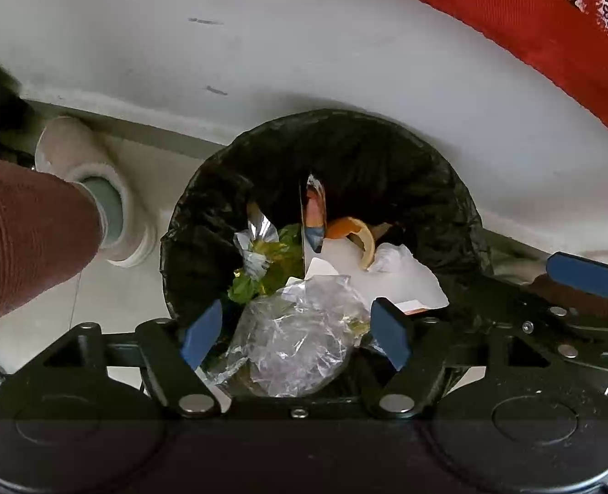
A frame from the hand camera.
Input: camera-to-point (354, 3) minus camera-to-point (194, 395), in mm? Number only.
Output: 98
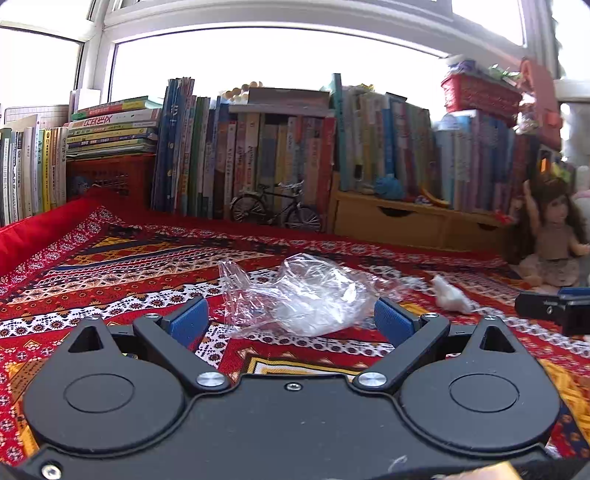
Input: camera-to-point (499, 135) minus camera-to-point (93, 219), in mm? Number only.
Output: 64
